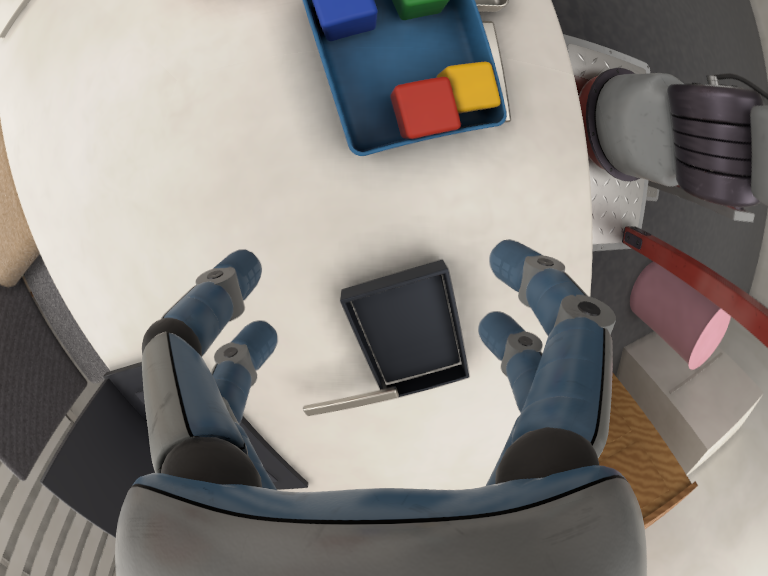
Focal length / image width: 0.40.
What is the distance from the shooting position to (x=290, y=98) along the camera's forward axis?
0.211m

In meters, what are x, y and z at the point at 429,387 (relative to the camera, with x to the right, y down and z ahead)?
(0.050, 0.109, 0.322)

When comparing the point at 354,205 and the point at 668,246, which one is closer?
the point at 354,205

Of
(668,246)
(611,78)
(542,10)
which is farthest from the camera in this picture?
(668,246)

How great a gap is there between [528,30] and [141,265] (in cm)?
45.6

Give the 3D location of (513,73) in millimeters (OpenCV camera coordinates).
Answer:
(113, -188, 207)

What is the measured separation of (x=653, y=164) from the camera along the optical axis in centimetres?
25.4

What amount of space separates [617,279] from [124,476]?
6.018 feet

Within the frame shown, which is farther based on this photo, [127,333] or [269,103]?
[127,333]

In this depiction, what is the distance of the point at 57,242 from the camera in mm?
236

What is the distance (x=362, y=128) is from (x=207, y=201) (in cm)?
15.5

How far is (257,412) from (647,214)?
5.493ft

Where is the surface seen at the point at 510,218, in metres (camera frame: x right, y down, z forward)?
(0.121, -0.066, 0.271)

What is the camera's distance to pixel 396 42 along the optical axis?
0.188 meters

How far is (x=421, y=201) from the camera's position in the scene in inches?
10.24

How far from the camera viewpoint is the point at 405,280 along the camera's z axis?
26.0 cm

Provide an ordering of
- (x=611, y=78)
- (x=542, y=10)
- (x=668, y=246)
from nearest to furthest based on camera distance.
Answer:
(x=542, y=10) → (x=611, y=78) → (x=668, y=246)

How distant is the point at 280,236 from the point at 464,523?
10.69 inches

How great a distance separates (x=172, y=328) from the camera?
7.1 cm

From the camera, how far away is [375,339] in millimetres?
313

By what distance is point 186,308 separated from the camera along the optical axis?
0.262ft

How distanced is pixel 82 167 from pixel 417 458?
2.030 ft

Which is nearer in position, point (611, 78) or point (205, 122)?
point (205, 122)
